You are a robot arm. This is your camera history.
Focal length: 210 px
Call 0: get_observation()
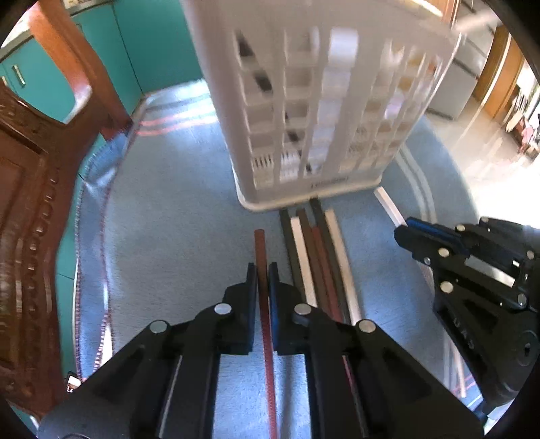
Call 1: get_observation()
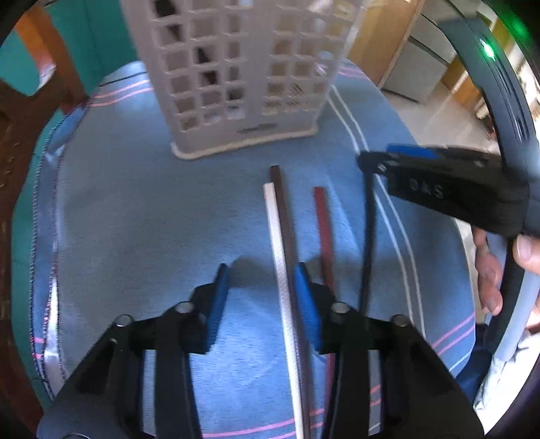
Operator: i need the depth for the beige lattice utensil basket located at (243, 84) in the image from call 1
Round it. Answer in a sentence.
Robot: The z-distance from the camera to the beige lattice utensil basket located at (243, 84) in the image from call 1 is 11cm.
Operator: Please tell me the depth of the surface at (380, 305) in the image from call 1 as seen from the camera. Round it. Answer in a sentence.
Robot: The surface at (380, 305) in the image from call 1 has a depth from the camera of 12cm.
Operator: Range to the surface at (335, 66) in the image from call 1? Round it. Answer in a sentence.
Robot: The distance from the camera to the surface at (335, 66) in the image from call 1 is 11cm.
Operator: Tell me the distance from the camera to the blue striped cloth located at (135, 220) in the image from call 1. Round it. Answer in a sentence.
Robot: The distance between the camera and the blue striped cloth located at (135, 220) in the image from call 1 comes out to 13cm.
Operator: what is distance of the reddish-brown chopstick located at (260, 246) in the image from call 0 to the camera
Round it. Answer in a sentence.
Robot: Judging by eye, the reddish-brown chopstick located at (260, 246) in the image from call 0 is 13cm from the camera.
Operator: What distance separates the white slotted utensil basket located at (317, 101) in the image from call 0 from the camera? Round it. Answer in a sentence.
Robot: The camera sees the white slotted utensil basket located at (317, 101) in the image from call 0 at a depth of 8cm.
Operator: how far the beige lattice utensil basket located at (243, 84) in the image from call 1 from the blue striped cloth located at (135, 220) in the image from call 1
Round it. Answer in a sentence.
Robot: The beige lattice utensil basket located at (243, 84) in the image from call 1 and the blue striped cloth located at (135, 220) in the image from call 1 are 12cm apart.
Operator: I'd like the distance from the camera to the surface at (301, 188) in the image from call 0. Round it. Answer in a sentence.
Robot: The estimated depth of the surface at (301, 188) in the image from call 0 from the camera is 15cm.
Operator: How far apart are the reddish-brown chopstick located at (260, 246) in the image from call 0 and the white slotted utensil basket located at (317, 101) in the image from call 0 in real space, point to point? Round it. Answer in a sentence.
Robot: The distance of the reddish-brown chopstick located at (260, 246) in the image from call 0 from the white slotted utensil basket located at (317, 101) in the image from call 0 is about 9cm.
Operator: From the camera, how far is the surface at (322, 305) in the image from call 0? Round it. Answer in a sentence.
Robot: Along the camera's viewing axis, the surface at (322, 305) in the image from call 0 is 13cm out.
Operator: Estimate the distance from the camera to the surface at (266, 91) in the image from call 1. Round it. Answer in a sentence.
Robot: Along the camera's viewing axis, the surface at (266, 91) in the image from call 1 is 12cm out.
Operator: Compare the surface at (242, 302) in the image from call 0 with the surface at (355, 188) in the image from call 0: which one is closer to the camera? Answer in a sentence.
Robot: Between the surface at (242, 302) in the image from call 0 and the surface at (355, 188) in the image from call 0, the one more in the foreground is the surface at (242, 302) in the image from call 0.
